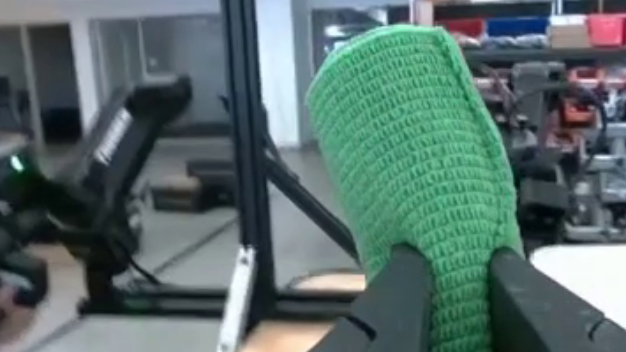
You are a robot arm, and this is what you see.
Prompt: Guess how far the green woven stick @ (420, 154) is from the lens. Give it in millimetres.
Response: About 108 mm.

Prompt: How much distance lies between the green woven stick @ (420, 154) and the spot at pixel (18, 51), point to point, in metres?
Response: About 5.570 m.

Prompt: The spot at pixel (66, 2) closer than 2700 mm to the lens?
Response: No.

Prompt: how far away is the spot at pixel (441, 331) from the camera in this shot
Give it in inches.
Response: About 3.6 in.

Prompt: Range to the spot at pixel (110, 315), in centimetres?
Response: About 87.9 cm.

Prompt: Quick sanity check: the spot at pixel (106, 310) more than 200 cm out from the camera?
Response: No.

